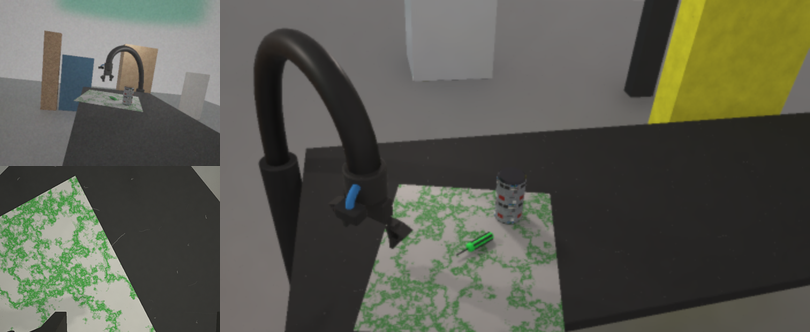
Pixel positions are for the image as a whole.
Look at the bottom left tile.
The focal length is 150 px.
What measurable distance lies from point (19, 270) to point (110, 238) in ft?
0.41

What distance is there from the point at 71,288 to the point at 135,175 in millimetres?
165

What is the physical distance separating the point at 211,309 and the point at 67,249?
212 millimetres

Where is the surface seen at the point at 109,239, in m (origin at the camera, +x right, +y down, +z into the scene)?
(0.000, -0.013, 0.196)

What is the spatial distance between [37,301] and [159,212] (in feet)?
0.65

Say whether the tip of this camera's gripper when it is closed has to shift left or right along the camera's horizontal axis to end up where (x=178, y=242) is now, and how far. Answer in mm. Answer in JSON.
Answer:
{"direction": "right", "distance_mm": 68}

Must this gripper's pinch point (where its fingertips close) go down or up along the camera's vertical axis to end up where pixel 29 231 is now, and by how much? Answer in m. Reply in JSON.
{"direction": "up", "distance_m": 0.076}

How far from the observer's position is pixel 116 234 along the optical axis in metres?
0.20

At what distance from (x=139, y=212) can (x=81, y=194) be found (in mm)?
76

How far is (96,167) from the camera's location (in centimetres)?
18.7

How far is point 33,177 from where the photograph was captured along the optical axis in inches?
7.36

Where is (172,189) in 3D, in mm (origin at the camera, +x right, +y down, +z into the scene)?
(78, -74, 191)

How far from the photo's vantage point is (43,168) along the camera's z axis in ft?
0.61

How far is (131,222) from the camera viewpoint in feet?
0.64

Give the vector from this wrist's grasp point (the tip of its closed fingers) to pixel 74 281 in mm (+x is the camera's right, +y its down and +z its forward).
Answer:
(-69, -11, 96)

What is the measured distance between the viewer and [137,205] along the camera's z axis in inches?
7.56

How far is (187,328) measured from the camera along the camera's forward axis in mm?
210

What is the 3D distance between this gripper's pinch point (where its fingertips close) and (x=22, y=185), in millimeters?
204

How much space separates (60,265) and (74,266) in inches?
0.73

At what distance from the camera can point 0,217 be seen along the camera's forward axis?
0.19 metres

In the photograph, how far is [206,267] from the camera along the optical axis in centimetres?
20.1

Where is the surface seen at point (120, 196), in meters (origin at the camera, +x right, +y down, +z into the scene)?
(0.013, -0.065, 0.191)
